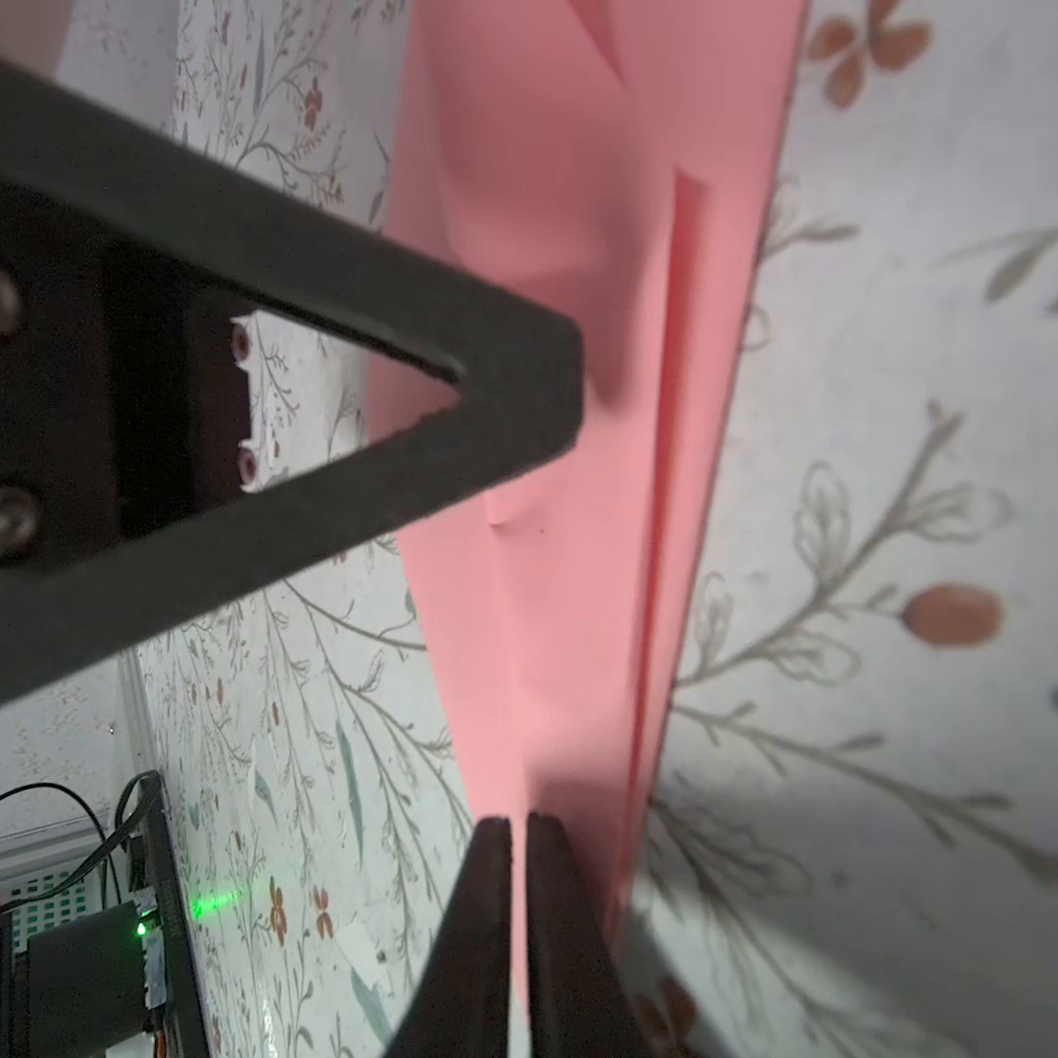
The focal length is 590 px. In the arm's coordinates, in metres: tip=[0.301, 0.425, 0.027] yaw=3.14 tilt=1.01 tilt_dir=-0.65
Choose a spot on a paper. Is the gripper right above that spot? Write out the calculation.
Paper: at (560, 549)
Where the gripper would land: (549, 839)
Offset right in the picture ≈ 0.007 m
Offset up in the picture ≈ 0.045 m
Picture right, in the arm's axes = (cos(yaw), sin(yaw)) = (cos(3.14), sin(3.14)) = (-1.000, 0.002)
Picture up, in the arm's axes = (-sin(yaw), cos(yaw)) = (-0.002, -1.000)
Move = offset right * picture right + offset up * picture up = 0.007 * (-1.000, 0.002) + 0.045 * (-0.002, -1.000) = (-0.007, -0.045) m
New position = tip + move = (0.301, 0.425) + (-0.007, -0.045) = (0.294, 0.380) m
Length of the move = sqrt((-0.007)^2 + (-0.045)^2) = 0.046 m
Lined up (within 0.02 m)? 0.046 >= 0.02, so no
